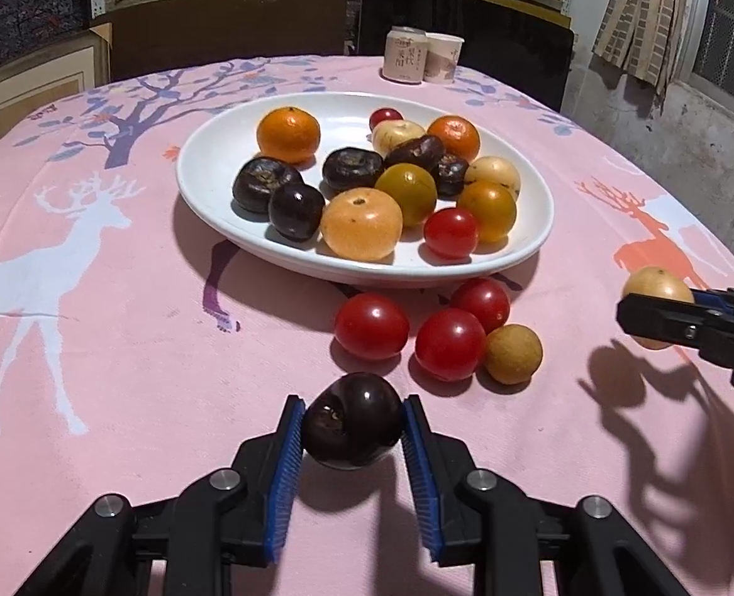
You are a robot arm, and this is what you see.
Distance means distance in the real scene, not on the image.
(1) I'm wondering how far pixel (205, 259) is from pixel (224, 491).
Solution: 15.9 centimetres
(2) How far away does pixel (148, 332) sit from the point where this was shot?
Solution: 16.2 centimetres
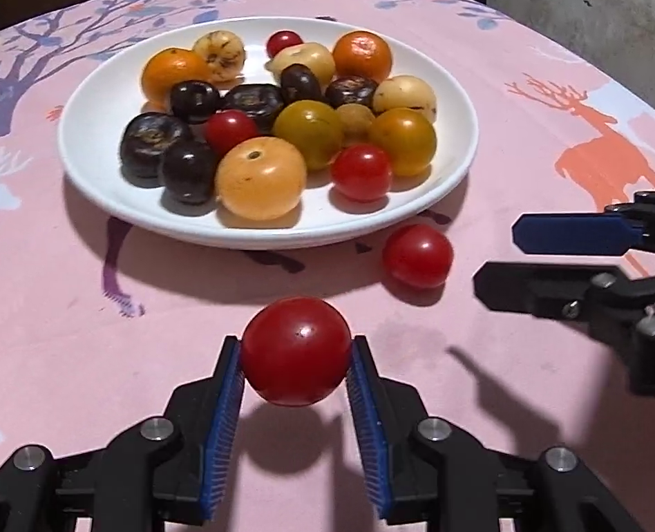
(3) I'm wondering how far pixel (640, 361) is from pixel (90, 282).
Solution: 21.3 centimetres
(4) How far away does pixel (154, 79) sit from the point where this was shot?
Solution: 23.2 centimetres
